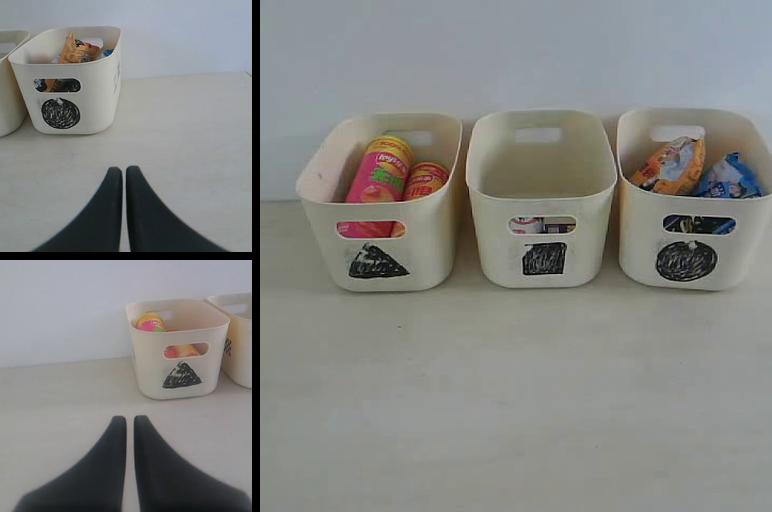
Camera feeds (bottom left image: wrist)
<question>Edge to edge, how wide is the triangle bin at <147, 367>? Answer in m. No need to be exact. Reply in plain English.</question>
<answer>Edge to edge, the triangle bin at <147, 367> spans 0.16 metres.</answer>
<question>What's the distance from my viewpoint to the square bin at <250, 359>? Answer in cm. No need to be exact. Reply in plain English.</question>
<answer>Along the camera's viewing axis, the square bin at <250, 359> is 48 centimetres out.</answer>
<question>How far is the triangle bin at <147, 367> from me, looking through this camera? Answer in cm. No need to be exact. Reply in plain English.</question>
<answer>The distance between the lens and the triangle bin at <147, 367> is 47 centimetres.</answer>
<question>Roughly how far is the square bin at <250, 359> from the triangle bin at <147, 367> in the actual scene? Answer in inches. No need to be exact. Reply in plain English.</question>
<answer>The square bin at <250, 359> and the triangle bin at <147, 367> sit about 8 inches from each other.</answer>
